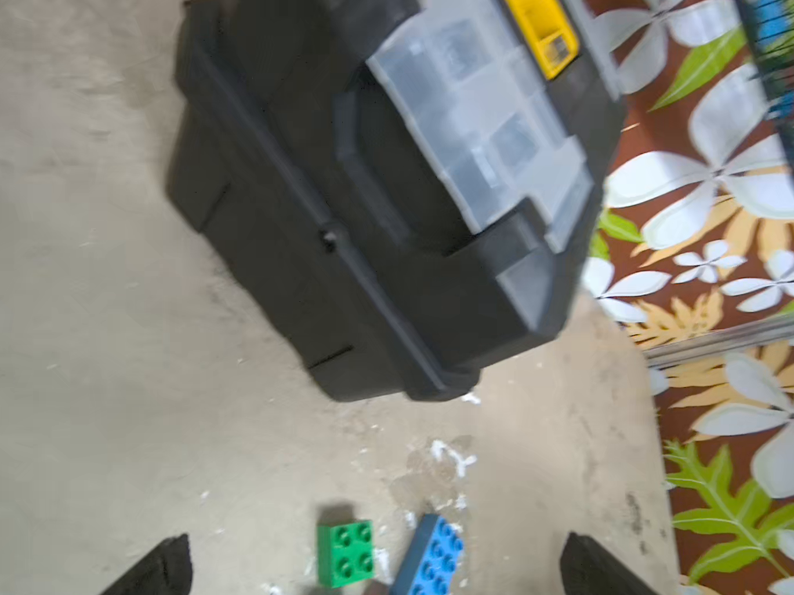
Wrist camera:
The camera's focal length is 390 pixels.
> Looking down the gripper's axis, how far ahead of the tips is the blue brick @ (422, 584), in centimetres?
10.9 centimetres
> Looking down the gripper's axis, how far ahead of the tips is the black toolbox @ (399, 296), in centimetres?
11.1 centimetres
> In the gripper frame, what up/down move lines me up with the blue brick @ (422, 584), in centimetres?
17.8 centimetres down
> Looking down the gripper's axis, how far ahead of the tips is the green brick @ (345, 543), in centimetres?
10.2 centimetres
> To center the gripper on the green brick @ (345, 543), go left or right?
Left
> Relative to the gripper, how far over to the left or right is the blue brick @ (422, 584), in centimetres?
2.9 centimetres right
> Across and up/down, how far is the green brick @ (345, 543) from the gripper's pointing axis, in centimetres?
2.3 centimetres left, then 12.9 centimetres down
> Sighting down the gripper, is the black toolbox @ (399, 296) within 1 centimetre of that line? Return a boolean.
False
